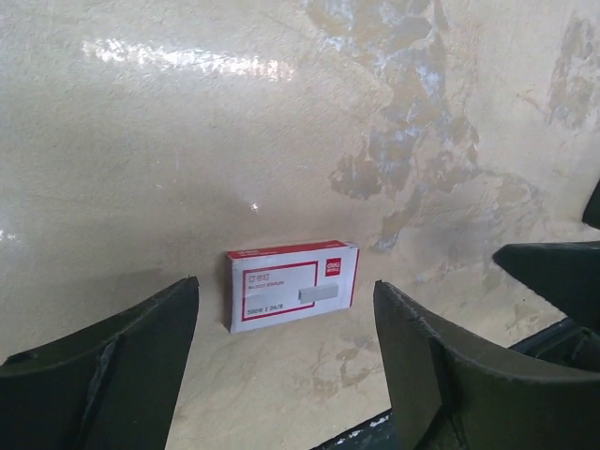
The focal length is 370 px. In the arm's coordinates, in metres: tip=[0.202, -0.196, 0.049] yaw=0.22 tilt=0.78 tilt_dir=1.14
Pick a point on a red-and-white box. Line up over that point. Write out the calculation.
Red-and-white box: at (286, 283)
Spot straight below the gripper: (253, 265)
Error right in the picture ~ 0.018 m
Error up in the picture ~ -0.013 m
Picture right, in the arm's axes = (cos(yaw), sin(yaw)) = (cos(0.22), sin(0.22)) = (0.976, 0.218)
Picture up, in the arm's axes = (-sin(yaw), cos(yaw)) = (-0.218, 0.976)
Move = error right * picture right + error up * picture up = 0.018 * (0.976, 0.218) + (-0.013) * (-0.218, 0.976) = (0.020, -0.009) m
New position = tip + move = (0.202, -0.196) + (0.020, -0.009) = (0.222, -0.205) m
Length of the move = sqrt(0.020**2 + (-0.009)**2) = 0.022 m
Lined up before moving (within 0.02 m)? 0.022 >= 0.02, so no
